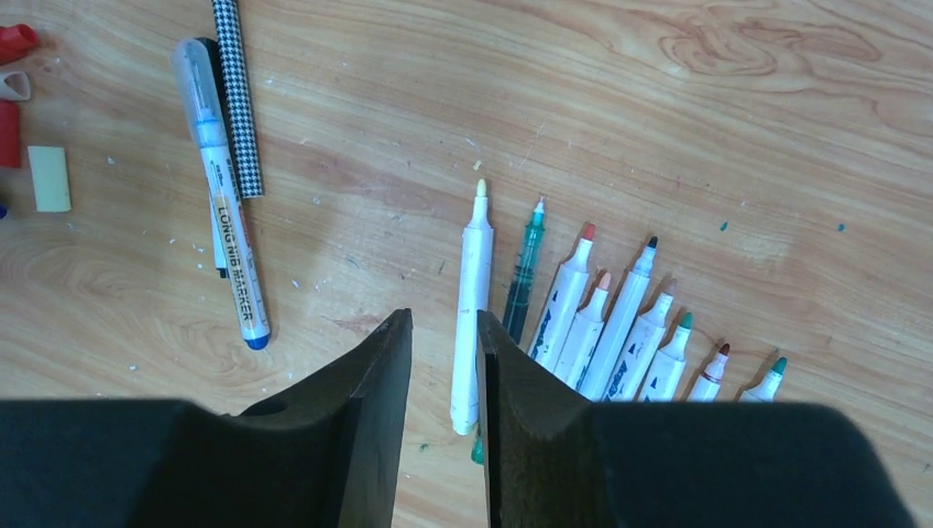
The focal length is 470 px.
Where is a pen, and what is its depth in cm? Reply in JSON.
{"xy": [189, 57], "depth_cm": 19.1}
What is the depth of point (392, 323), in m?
0.131
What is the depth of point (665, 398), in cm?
20.1
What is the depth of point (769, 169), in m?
0.192
